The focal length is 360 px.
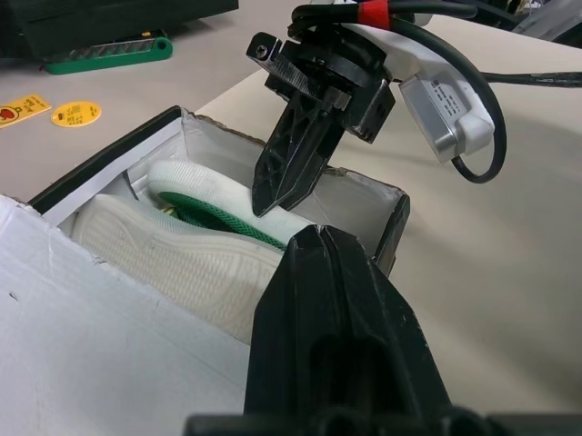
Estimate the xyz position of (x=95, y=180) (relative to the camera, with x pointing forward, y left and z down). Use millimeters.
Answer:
(212, 115, -25)

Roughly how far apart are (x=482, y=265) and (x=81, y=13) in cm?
44.0

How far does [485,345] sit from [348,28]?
0.194m

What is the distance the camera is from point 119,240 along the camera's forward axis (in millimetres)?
195

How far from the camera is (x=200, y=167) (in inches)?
8.65

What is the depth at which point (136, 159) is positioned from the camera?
23.5 centimetres

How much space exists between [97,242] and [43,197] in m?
0.036

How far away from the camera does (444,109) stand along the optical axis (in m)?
0.155

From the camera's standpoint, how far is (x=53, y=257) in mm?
158

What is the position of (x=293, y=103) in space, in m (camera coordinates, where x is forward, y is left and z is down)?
(0.185, -0.002, -0.061)

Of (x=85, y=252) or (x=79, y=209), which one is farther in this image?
(x=79, y=209)

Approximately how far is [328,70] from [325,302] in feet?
0.430

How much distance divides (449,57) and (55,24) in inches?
15.08

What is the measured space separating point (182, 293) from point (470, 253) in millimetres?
201

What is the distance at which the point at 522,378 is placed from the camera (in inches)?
7.95

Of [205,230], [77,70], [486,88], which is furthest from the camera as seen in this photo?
[77,70]

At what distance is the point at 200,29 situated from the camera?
1.600 ft

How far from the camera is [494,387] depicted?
0.649 feet

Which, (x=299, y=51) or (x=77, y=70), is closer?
(x=299, y=51)

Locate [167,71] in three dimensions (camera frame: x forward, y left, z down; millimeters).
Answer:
(406, 139, -172)

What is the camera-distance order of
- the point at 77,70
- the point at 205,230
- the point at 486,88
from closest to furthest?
1. the point at 486,88
2. the point at 205,230
3. the point at 77,70

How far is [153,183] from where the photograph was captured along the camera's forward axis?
9.02 inches

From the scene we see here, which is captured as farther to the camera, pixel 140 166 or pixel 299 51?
pixel 140 166
